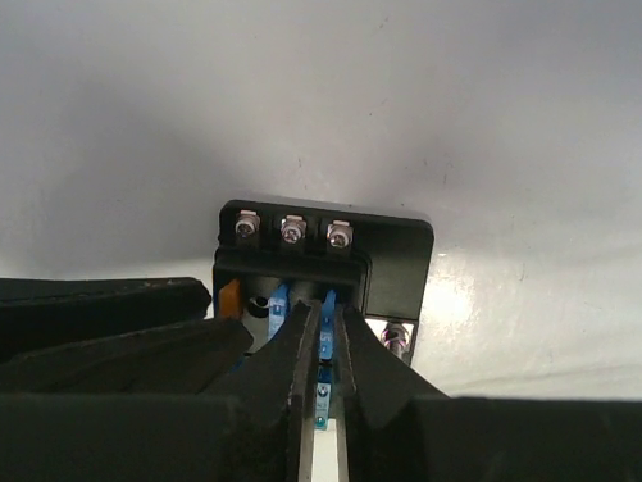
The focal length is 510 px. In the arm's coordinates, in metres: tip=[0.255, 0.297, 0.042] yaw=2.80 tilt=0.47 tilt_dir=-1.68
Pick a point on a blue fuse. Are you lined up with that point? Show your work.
Blue fuse: pixel (278, 300)
Spot straight below the gripper: (321, 295)
Error right in the image ≈ -0.013 m
Error up in the image ≈ 0.001 m
Image right, in the arm's axes = (cos(yaw), sin(yaw)) = (cos(2.80), sin(2.80)) = (-0.942, 0.335)
Image up, in the arm's axes = (-sin(yaw), cos(yaw)) = (-0.335, -0.942)
Move = error right · image right + error up · image up = -0.013 · (-0.942, 0.335) + 0.001 · (-0.335, -0.942) = (0.012, -0.005) m
Target = tip + move = (0.255, 0.297) + (0.012, -0.005) = (0.267, 0.292) m
Length of the move = √(0.012² + (-0.005)²) = 0.013 m
Lined up (within 0.02 m)? 0.013 < 0.02, so yes
